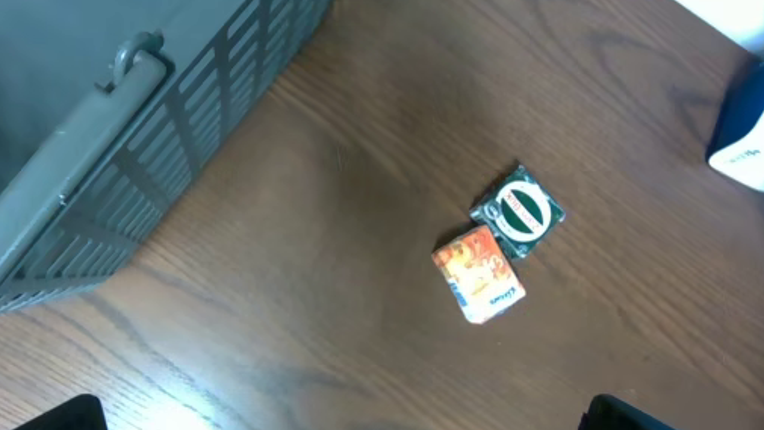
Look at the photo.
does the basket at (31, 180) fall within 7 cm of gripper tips no
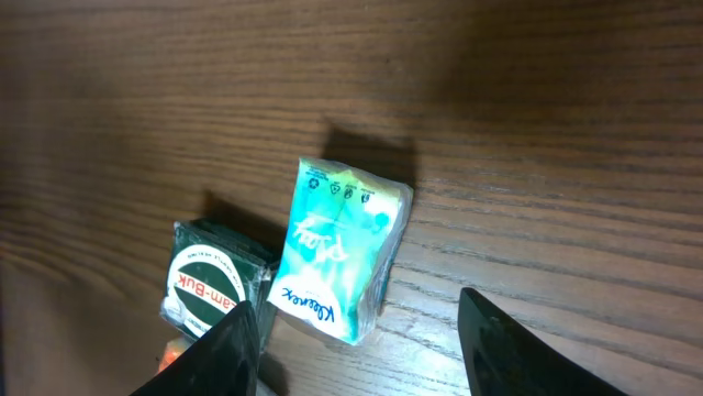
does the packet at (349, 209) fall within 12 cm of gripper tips yes
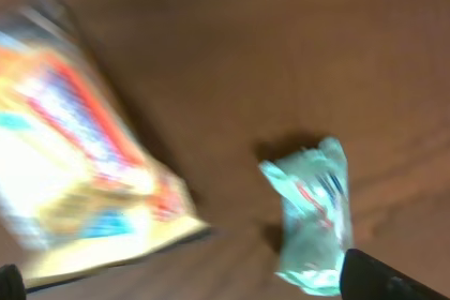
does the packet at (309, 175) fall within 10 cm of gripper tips no
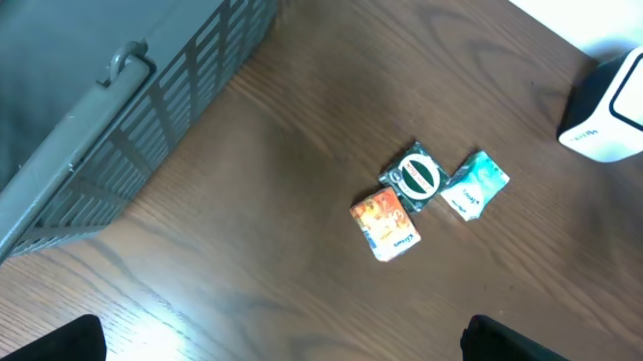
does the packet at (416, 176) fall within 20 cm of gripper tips no
